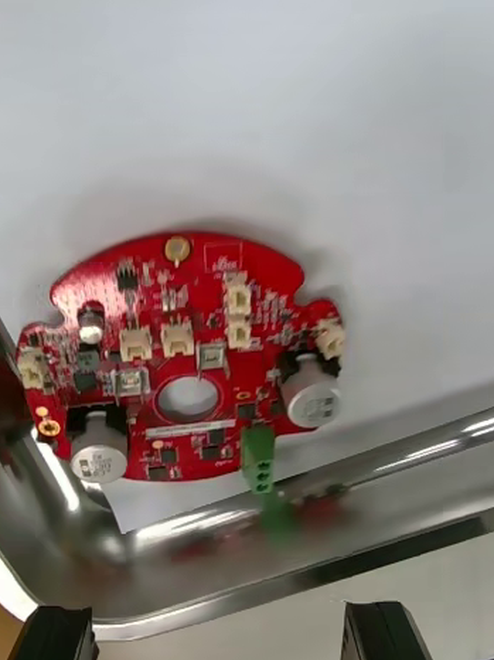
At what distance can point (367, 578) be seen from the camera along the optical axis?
22.8 cm

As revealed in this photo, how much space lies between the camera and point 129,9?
130 millimetres

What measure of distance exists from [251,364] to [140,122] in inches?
2.80

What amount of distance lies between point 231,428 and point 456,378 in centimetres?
7.8

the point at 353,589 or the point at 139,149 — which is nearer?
the point at 139,149

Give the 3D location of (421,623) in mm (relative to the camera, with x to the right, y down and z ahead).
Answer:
(79, 134, 247)

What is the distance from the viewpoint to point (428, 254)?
167 mm

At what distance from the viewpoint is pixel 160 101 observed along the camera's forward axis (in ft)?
0.454

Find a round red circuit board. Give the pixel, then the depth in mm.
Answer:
[176, 354], 153 mm

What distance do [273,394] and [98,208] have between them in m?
0.074

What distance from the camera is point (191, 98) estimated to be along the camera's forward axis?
0.140m

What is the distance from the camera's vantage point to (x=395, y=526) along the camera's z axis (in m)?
0.180

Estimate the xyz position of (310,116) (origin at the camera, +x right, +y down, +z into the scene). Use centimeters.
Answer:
(1.6, -5.4, 14.6)

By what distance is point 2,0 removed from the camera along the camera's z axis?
0.125 meters

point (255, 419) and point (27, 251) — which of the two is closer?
point (27, 251)

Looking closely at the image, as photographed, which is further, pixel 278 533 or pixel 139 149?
pixel 278 533

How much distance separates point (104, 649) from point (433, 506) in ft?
0.485

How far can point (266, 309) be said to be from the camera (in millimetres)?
152
